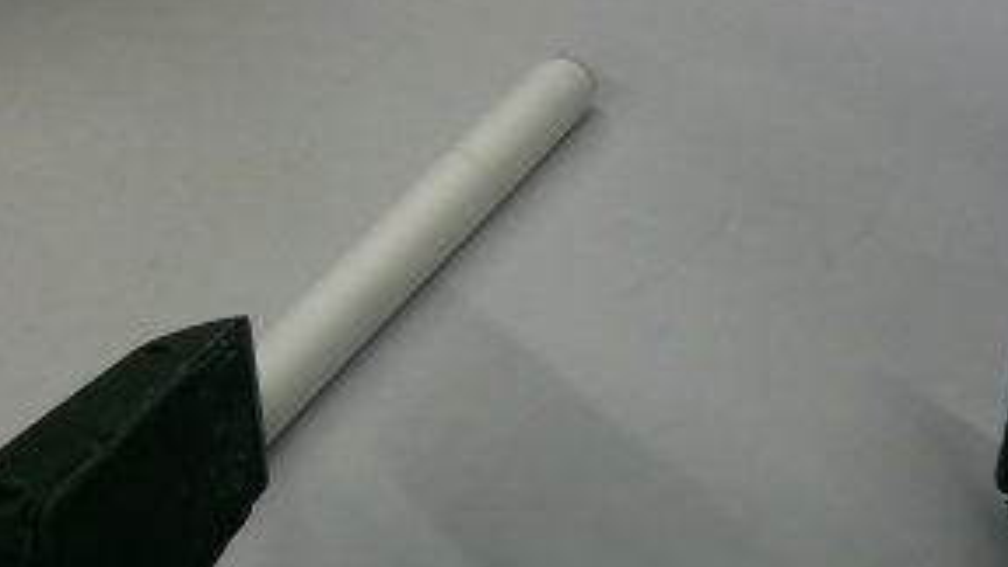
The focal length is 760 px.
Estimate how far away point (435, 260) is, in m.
0.13
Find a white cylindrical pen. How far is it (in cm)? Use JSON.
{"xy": [421, 236], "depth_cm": 13.4}
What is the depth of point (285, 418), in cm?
12.3
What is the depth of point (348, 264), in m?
0.13
